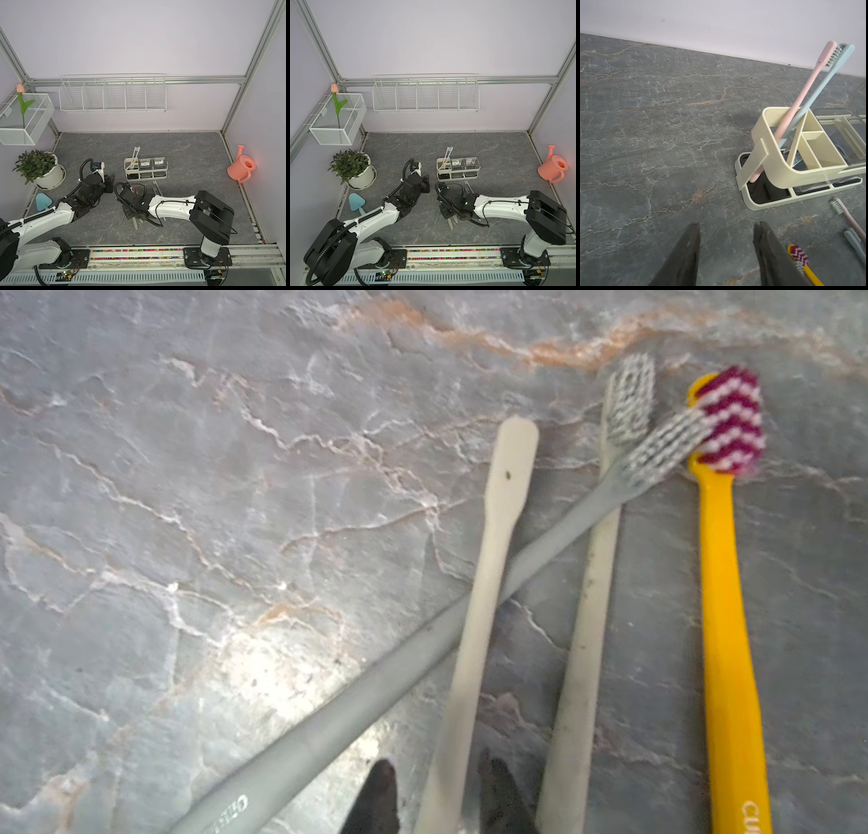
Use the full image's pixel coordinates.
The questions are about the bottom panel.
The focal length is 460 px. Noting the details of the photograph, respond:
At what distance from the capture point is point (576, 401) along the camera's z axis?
0.124 meters

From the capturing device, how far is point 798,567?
0.389ft

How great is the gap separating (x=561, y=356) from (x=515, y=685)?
85 mm

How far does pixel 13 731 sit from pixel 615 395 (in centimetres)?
19.8

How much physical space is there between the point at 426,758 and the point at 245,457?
95mm

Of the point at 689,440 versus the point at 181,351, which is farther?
the point at 181,351

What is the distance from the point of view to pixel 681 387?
0.121 m

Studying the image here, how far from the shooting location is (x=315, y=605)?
5.24 inches

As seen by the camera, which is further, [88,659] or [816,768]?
[88,659]

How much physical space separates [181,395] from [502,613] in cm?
11.3

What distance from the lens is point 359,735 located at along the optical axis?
0.132 m

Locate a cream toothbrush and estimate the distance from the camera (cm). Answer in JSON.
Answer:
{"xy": [483, 584], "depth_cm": 11.6}

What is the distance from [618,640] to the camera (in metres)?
0.124

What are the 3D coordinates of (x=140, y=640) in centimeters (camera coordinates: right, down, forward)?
(-8.8, 2.1, 13.9)

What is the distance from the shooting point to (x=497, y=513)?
0.116 meters

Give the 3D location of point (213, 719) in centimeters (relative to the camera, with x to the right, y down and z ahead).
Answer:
(-6.4, 4.2, 13.7)

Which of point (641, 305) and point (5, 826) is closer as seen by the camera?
point (641, 305)

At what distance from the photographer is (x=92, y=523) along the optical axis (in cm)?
14.1
